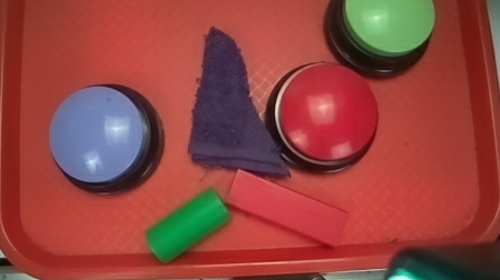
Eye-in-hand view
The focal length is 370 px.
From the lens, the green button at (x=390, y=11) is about 27 cm away.
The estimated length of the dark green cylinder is 6 cm.
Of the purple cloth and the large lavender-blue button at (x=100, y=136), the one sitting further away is the purple cloth.
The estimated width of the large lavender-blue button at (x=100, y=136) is 7 cm.
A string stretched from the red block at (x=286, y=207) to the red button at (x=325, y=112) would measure 8 cm.
